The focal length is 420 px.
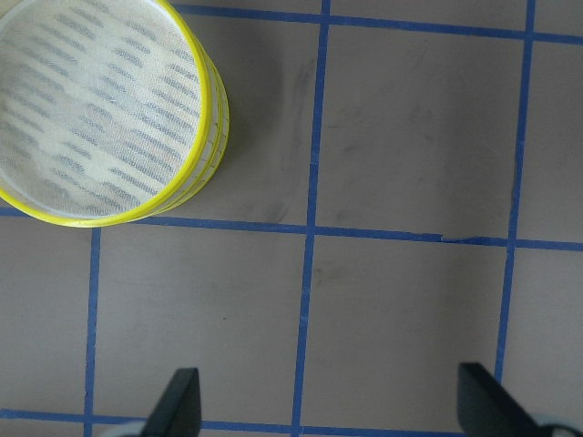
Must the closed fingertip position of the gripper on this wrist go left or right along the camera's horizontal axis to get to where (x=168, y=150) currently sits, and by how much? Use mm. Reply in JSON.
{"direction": "left", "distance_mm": 129}

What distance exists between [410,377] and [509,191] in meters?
0.25

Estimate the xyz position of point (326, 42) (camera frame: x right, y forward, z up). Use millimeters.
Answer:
(33, 468, 193)

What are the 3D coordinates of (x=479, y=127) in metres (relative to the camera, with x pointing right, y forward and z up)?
(0.208, 0.480, 0.101)

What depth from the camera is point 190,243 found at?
1.574 feet

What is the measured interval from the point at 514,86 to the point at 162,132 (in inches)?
15.28

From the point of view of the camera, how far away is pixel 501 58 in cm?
47.5

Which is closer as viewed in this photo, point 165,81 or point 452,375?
point 165,81

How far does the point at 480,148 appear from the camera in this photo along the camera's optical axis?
1.580 ft

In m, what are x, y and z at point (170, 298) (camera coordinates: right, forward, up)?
(-0.145, 0.483, -0.095)

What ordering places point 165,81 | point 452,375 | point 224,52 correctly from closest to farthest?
point 165,81
point 224,52
point 452,375

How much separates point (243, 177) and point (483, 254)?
29.1 centimetres

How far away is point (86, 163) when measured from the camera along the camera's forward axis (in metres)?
0.39

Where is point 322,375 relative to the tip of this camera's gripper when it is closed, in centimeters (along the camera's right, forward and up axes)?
(1.8, 33.4, -12.8)

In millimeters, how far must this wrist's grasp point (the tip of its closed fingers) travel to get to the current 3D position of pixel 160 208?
268

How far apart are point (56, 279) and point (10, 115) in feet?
0.63

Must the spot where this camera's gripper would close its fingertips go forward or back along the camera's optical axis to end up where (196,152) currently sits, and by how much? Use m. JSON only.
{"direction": "forward", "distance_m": 0.193}

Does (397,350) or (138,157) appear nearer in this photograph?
(138,157)

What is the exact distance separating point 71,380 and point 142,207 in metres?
0.27

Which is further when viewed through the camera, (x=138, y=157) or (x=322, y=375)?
(x=322, y=375)

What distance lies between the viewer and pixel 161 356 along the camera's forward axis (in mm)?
487

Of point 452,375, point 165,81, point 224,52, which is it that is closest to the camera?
point 165,81

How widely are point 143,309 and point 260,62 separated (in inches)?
12.24

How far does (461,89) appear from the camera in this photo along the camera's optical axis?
1.563 ft

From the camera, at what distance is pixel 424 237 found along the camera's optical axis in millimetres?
487

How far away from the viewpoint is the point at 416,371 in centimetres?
49.7

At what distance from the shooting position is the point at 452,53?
47.3 cm
